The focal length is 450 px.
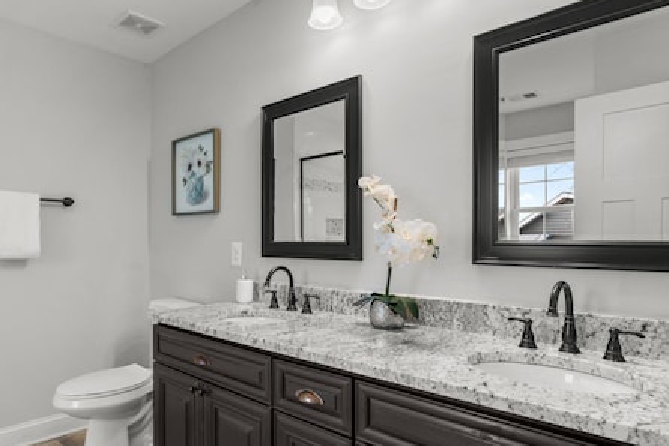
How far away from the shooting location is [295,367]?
1332 millimetres

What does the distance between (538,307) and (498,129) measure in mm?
579

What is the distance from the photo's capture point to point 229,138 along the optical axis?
2.52 metres

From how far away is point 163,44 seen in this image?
2.86m

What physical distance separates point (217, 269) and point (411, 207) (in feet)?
4.28

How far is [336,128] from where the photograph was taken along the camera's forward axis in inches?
78.5

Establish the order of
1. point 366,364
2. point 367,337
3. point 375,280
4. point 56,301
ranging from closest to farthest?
point 366,364
point 367,337
point 375,280
point 56,301

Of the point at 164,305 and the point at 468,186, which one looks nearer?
the point at 468,186

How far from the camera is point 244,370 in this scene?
4.84ft

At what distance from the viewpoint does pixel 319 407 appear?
1.26m

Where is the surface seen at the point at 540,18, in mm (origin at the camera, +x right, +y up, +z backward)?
(624, 622, -1466)

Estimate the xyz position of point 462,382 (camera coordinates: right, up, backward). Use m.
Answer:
(0.28, -0.35, -1.00)

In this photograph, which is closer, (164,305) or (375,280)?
(375,280)

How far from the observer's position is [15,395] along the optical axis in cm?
243

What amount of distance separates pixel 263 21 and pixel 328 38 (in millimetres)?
504

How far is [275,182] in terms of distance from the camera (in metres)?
2.22

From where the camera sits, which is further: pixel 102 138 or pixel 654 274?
pixel 102 138

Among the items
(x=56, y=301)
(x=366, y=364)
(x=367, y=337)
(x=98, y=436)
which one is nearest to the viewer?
(x=366, y=364)

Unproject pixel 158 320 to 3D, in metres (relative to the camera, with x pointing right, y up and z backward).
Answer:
(-0.76, -0.42, -1.88)

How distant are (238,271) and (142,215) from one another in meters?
1.08

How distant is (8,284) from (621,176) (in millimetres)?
2909

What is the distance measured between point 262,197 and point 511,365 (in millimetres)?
1409

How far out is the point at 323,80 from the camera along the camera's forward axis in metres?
2.06
